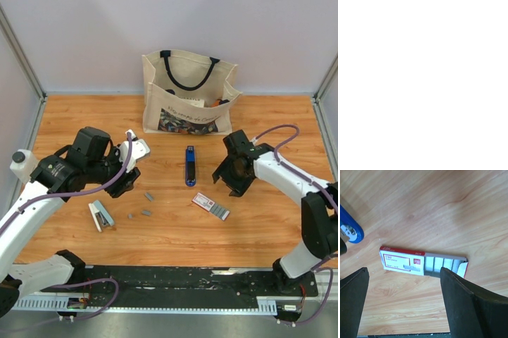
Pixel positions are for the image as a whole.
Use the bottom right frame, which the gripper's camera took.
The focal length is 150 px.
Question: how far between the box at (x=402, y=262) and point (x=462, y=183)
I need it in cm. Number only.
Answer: 12.7

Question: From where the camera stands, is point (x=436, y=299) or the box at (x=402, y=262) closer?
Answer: box at (x=402, y=262)

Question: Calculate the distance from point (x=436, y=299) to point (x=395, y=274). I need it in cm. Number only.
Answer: 8.8

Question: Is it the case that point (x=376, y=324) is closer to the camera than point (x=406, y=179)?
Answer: No.

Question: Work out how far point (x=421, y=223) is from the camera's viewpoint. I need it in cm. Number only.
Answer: 18.8

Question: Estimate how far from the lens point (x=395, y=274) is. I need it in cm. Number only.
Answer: 26.0

